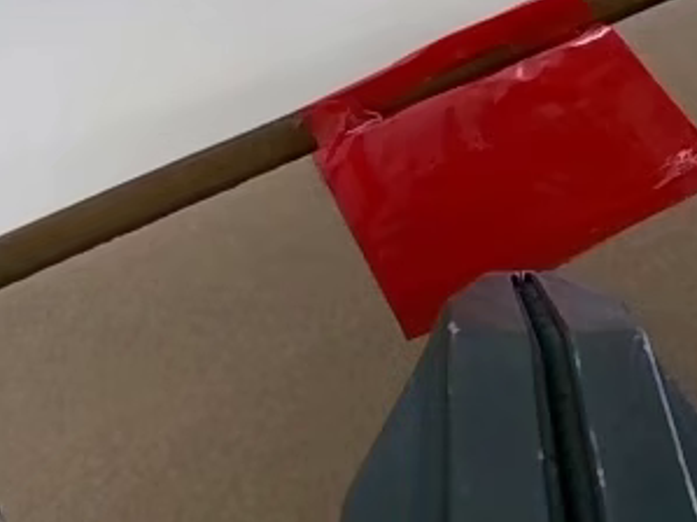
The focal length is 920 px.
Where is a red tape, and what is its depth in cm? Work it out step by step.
Position in the image: (516, 168)
Endpoints: (352, 227), (651, 75)
Apparent span = √((651 − 352)² + (227 − 75)²) = 335 px
Actual span ≈ 4.6 cm
Distance = focal length × actual span ÷ apparent span = 920 × 4.6 ÷ 335 = 12.6 cm
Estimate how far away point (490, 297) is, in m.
0.081
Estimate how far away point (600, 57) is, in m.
0.127
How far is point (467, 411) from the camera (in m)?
0.066
